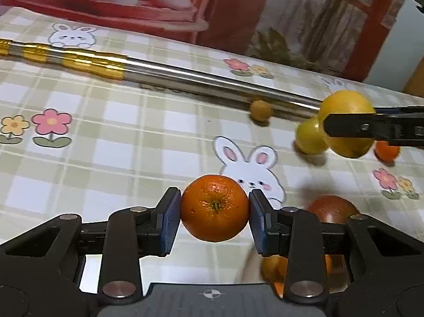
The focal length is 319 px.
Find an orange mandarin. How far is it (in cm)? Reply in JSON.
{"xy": [215, 198], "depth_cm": 13.8}
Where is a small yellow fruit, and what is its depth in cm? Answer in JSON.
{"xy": [310, 137], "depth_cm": 35.7}
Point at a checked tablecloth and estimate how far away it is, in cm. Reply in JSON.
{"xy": [49, 194], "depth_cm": 24.1}
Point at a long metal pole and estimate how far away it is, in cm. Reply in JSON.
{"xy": [177, 77], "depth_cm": 39.8}
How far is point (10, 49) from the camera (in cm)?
35.5
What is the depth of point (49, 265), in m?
0.068
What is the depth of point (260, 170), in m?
0.338
